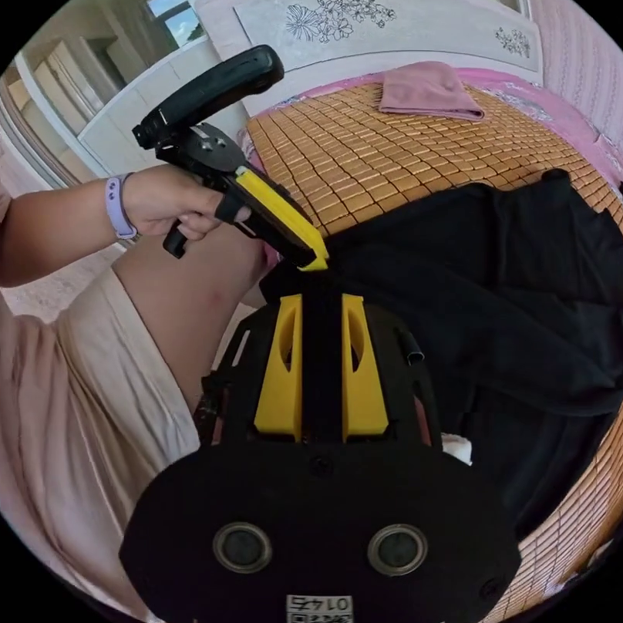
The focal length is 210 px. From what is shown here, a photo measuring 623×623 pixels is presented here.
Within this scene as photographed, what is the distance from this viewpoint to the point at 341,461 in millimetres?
47

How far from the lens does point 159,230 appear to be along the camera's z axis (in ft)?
0.513

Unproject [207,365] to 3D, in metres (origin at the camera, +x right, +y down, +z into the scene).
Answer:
(-0.136, 0.072, 0.261)

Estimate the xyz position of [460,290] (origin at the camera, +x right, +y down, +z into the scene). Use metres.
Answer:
(0.131, -0.017, 0.161)

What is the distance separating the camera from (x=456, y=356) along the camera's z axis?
149 mm

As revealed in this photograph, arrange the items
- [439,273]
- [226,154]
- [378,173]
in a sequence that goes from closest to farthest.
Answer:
[226,154] < [439,273] < [378,173]

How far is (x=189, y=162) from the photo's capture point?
0.112 metres

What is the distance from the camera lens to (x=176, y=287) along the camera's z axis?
8.54 inches

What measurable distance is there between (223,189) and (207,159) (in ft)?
0.083

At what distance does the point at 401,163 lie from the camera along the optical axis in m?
0.259

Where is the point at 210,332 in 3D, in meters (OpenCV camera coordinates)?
(-0.129, 0.028, 0.260)

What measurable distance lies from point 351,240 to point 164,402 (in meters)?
0.272

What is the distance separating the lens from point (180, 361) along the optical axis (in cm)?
22.4

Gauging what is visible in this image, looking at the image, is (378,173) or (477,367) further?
(378,173)

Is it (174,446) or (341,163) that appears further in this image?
(341,163)

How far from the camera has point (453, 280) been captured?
167 mm

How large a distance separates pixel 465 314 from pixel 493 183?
0.793 ft

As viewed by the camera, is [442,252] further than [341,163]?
No

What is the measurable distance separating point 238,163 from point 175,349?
20.2cm

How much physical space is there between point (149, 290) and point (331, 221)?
227mm

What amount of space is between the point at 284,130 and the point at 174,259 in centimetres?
42.3

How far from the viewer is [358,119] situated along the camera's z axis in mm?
348

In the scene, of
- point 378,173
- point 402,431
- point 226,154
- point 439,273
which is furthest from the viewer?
point 378,173
